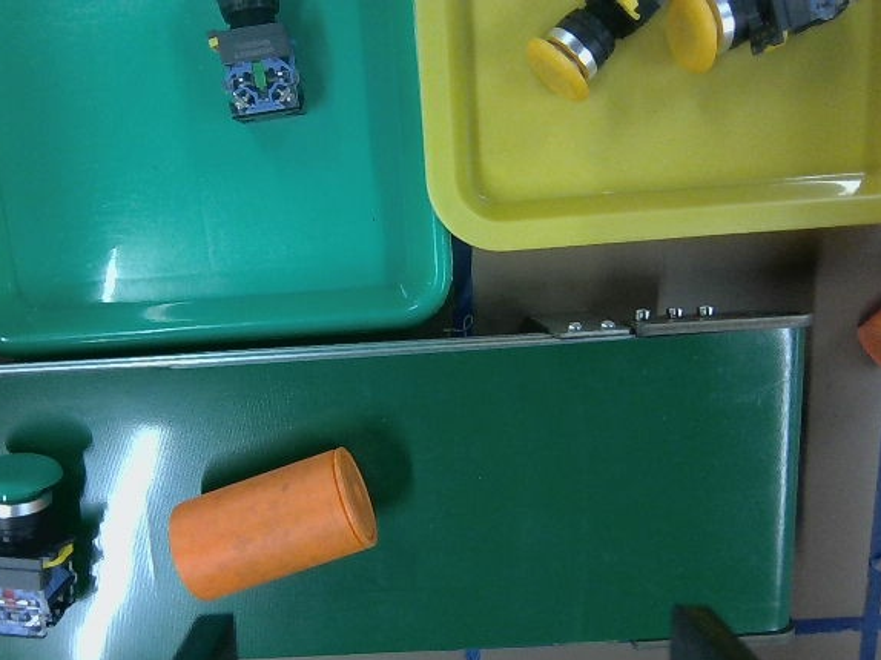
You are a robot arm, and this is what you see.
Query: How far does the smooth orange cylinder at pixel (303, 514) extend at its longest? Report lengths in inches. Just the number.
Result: 3.5
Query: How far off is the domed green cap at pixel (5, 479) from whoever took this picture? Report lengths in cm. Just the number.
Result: 31.8
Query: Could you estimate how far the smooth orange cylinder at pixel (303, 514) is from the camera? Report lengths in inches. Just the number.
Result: 11.9
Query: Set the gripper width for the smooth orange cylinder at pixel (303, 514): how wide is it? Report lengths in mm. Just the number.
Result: 44
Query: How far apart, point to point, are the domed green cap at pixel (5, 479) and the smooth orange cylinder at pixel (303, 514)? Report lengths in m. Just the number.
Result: 0.137
